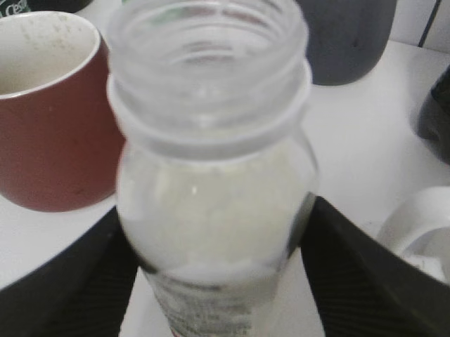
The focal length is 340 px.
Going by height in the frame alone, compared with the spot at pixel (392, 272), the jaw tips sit higher.
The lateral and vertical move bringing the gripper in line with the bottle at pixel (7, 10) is 15 cm to the left and 7 cm up.
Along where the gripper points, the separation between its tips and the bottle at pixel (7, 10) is 18 cm.
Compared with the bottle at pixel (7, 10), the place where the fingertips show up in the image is lower.
